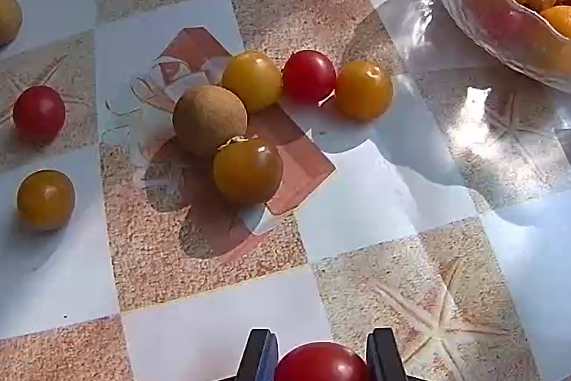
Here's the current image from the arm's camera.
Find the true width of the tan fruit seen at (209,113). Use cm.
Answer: 2.5 centimetres
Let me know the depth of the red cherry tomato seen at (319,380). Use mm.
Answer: 111 millimetres
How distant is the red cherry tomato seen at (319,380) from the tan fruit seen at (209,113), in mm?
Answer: 90 millimetres
